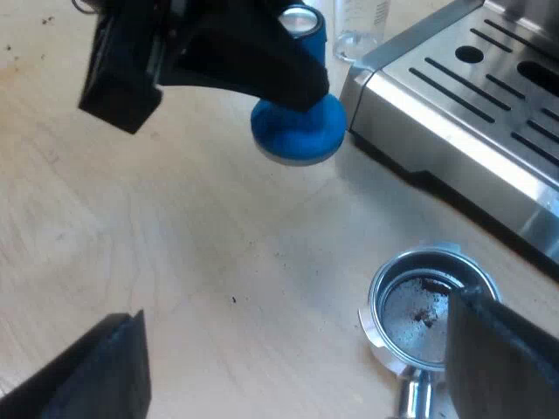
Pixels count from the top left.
Work out whether pixel <401, 29> or pixel <491, 390> is the more distant one. Reply in plain English.
I'd go with pixel <401, 29>.
depth of pixel <243, 326>
Reply in plain English.
Its depth is about 30.8 centimeters.
Which would the camera see as farther away: pixel <127, 337> or pixel <341, 76>? Reply in plain English.
Farther: pixel <341, 76>
what depth is pixel <410, 255> at
Reply in plain English.
25.5 centimeters.
how far apart pixel <491, 390> and pixel <341, 76>
Reply in plain English.
Roughly 37.2 centimeters.
how far apart pixel <421, 168> and pixel <243, 326>
Reply in plain English.
Estimated: 15.0 centimeters.
Say how far pixel <410, 255> is from pixel <401, 29>. Reply in plain English.
My estimate is 28.5 centimeters.
What distance is pixel <421, 168> from the camera at? Reply in plain English.
The camera is 34.2 centimeters from pixel <421, 168>.
